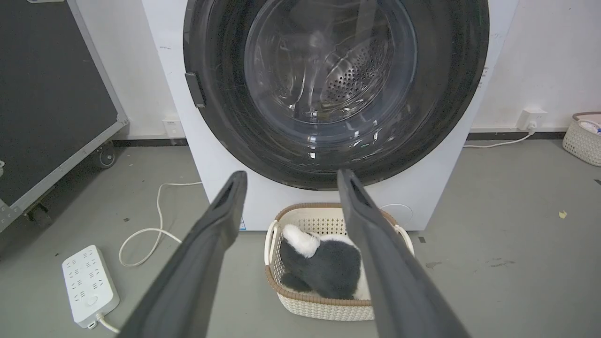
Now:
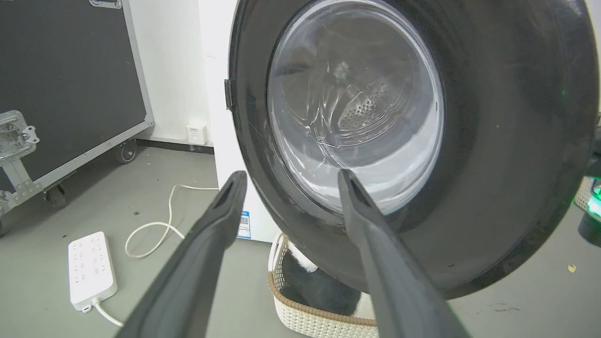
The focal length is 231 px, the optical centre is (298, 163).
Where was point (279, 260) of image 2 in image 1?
[275, 250]
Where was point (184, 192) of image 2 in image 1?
[172, 191]
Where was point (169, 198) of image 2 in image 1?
[156, 199]
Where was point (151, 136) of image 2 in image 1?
[128, 135]
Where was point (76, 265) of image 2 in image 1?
[73, 283]
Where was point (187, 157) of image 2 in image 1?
[169, 152]
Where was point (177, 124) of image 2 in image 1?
[153, 119]
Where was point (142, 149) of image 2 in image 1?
[121, 150]
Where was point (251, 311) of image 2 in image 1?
[255, 302]
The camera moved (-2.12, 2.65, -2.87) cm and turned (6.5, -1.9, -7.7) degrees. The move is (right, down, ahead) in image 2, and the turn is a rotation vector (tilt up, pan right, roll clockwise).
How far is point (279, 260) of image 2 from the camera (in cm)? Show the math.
Same point in image 1: (275, 250)
Lens distortion: small
Without the rotation = (275, 250) rotated by (-6.5, 1.9, 7.7) degrees = (268, 277)
Parallax in y = 277 - 260 = 17 px
Pixels from centre = 277 - 163 = 114 px
Depth = (focal length × move down - pixels from centre × move ahead) / parallax = (231 × 2.65 - 114 × (-2.87)) / 17 = (612.15 - (-327.18)) / 17 = 939.33 / 17 = 55.3 cm
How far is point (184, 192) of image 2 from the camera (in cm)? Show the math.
Same point in image 1: (172, 191)
Lens distortion: small
Without the rotation = (172, 191) rotated by (-6.5, 1.9, 7.7) degrees = (175, 200)
Parallax in x = 175 - 184 = -9 px, too small to triangulate
Depth ≈ 93.7 cm
